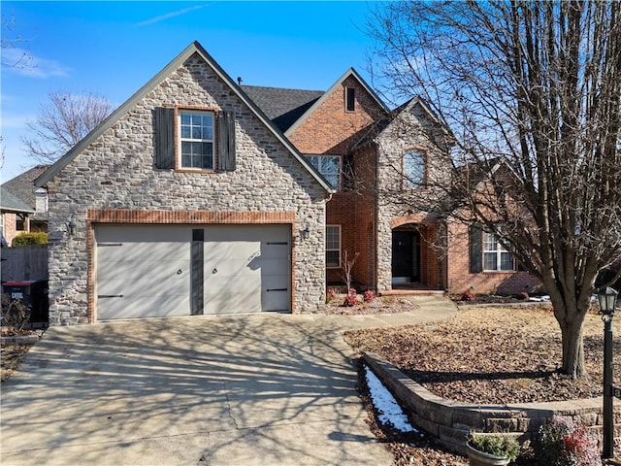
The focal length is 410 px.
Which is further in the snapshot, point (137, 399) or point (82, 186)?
point (82, 186)

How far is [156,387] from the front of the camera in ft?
21.0

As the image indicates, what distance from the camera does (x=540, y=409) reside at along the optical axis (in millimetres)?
5012

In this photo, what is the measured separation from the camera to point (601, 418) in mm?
5078

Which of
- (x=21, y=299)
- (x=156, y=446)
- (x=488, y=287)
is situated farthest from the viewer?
(x=488, y=287)

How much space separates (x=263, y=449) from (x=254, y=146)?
8.09 m

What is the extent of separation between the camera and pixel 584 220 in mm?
5633

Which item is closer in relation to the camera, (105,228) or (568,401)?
(568,401)

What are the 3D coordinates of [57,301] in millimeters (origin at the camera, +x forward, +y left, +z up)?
(9891, 6116, -1655)

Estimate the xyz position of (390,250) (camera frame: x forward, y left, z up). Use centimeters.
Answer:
(1436, -281, -63)

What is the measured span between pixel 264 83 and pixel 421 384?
56.1 feet

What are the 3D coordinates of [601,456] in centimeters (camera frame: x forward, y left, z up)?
(481, -342, -263)

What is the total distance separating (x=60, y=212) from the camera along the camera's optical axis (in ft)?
32.4

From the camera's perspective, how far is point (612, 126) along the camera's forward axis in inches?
208

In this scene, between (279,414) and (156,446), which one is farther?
(279,414)

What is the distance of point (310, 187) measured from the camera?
11555 millimetres

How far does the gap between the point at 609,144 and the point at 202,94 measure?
902 cm

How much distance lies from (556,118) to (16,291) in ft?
38.2

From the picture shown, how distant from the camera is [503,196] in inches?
244

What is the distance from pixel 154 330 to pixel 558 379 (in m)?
8.14

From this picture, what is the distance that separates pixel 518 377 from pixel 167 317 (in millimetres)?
8192

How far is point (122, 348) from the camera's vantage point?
8391mm

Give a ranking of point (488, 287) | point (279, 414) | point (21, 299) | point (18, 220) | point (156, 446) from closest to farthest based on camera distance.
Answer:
point (156, 446), point (279, 414), point (21, 299), point (488, 287), point (18, 220)
